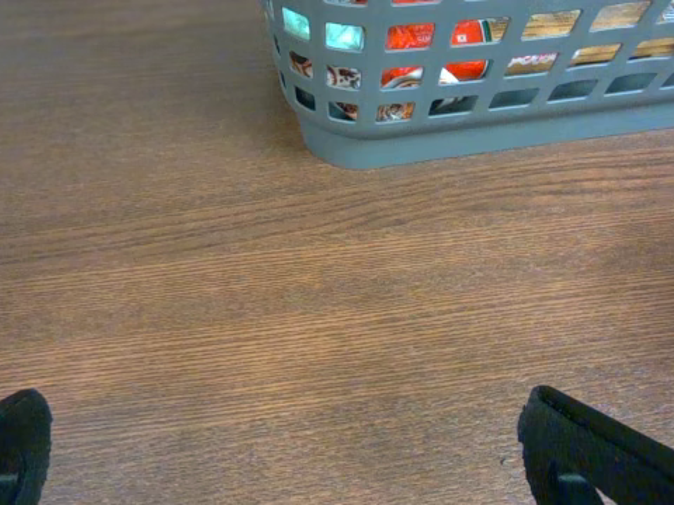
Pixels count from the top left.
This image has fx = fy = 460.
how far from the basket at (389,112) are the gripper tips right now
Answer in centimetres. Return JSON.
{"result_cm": 20.2}
